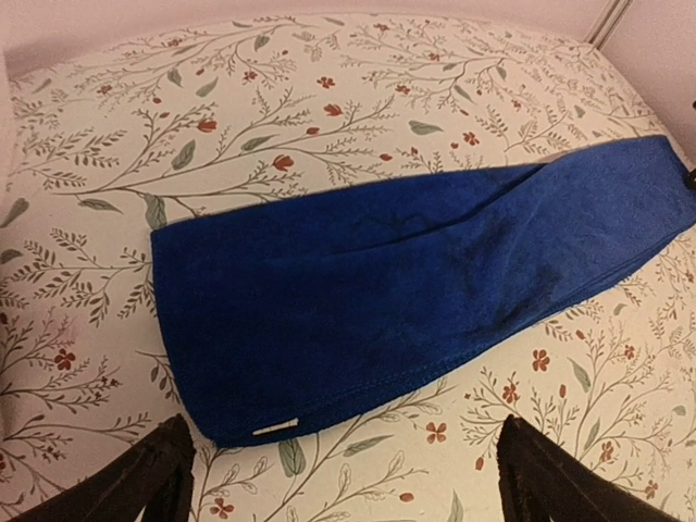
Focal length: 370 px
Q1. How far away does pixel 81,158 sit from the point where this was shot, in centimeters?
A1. 23.9

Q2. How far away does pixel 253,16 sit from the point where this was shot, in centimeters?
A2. 35.9

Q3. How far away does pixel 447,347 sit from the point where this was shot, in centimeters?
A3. 21.5

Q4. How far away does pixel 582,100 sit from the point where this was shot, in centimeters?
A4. 40.6

